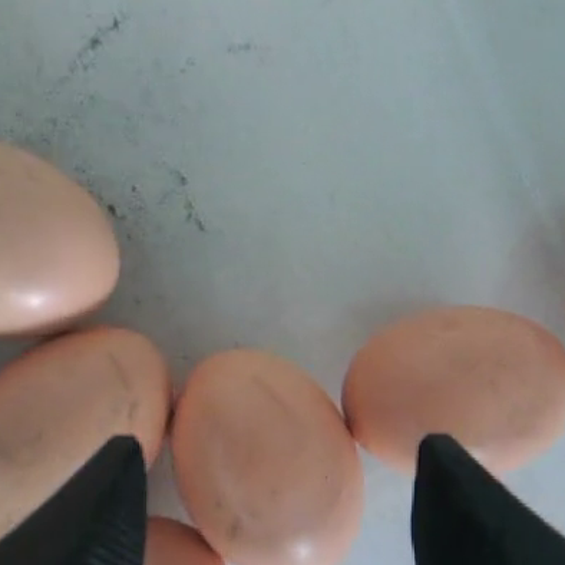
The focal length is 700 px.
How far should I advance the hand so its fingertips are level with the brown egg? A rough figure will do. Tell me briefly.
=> Looks like 3cm.
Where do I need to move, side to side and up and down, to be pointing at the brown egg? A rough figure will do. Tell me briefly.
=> Slide 0cm to the left and 2cm down.
